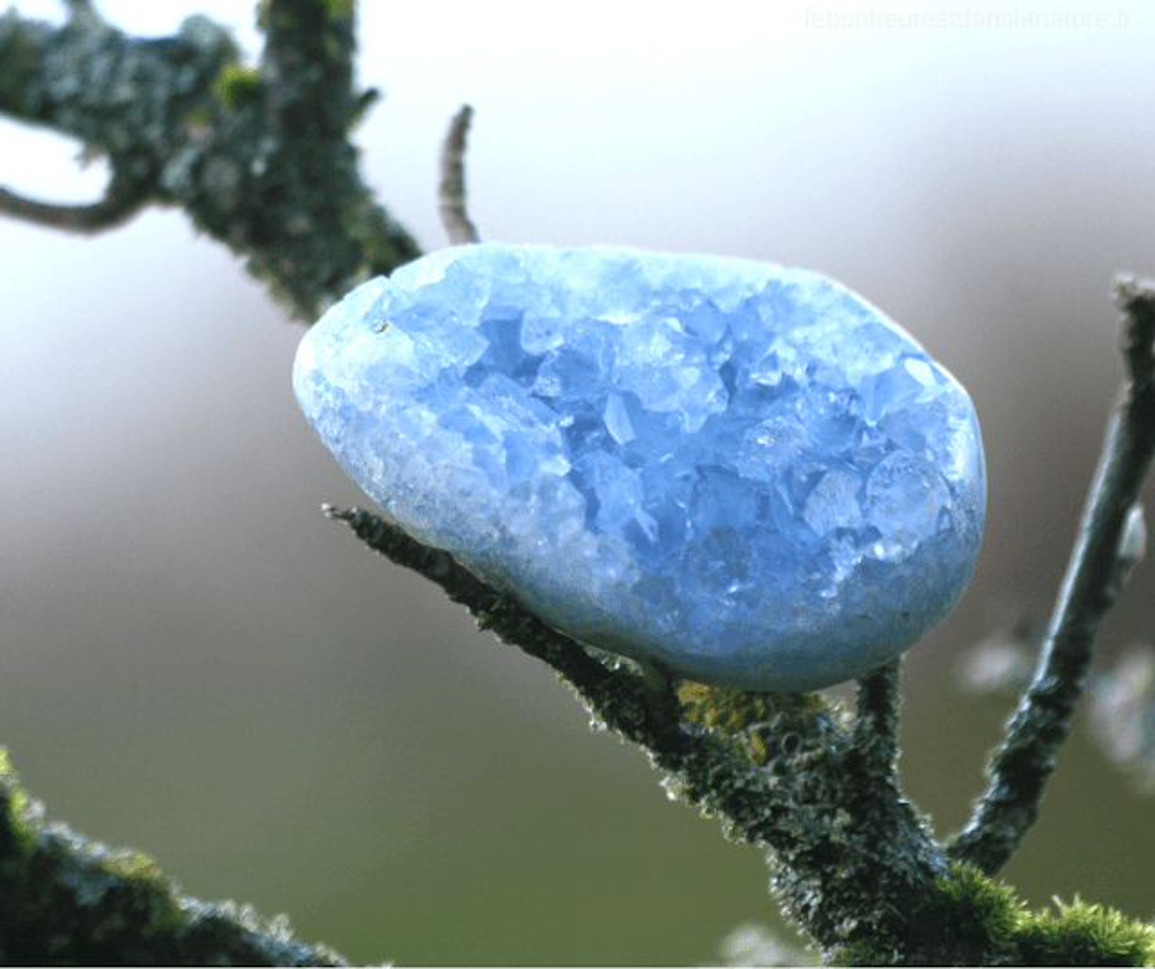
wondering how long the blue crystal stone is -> 77mm
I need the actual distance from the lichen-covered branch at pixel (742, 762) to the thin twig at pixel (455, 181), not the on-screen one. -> 100mm
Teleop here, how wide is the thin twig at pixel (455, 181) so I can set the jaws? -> 4mm
